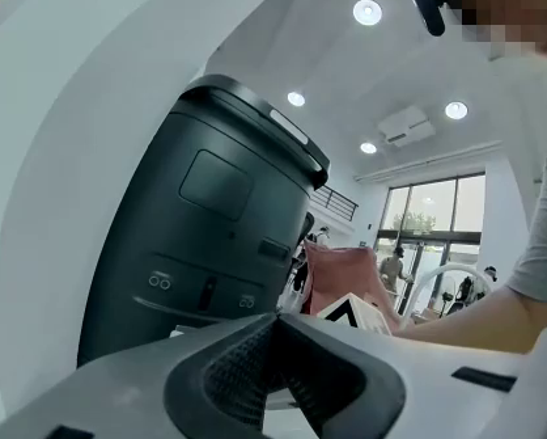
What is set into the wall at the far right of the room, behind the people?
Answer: It is a tall, dark-framed glass window and door area.
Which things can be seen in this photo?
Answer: Dark bin-like object, pink fabric, ceiling lights, windows, people, an arm, gripper
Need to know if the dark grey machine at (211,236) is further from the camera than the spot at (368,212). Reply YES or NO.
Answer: NO
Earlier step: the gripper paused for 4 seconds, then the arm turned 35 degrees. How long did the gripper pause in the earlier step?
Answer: The gripper paused for 4 seconds.
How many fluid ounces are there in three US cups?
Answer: There are 24 US fluid ounces in three US cups.
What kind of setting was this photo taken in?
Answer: It was taken indoors, in a bright room with a high white ceiling.
